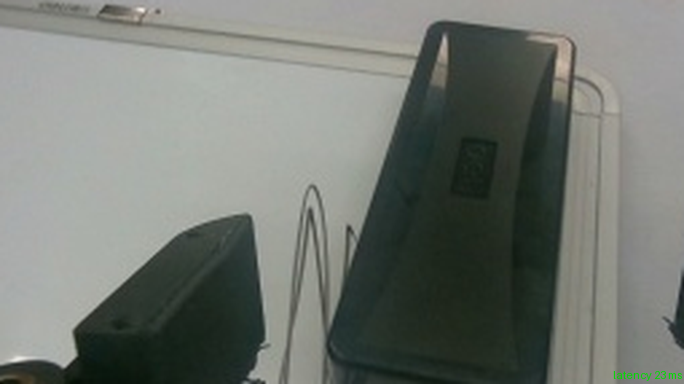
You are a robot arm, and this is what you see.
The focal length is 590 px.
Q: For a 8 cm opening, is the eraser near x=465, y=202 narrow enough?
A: Yes.
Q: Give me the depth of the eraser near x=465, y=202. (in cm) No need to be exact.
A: 15 cm.
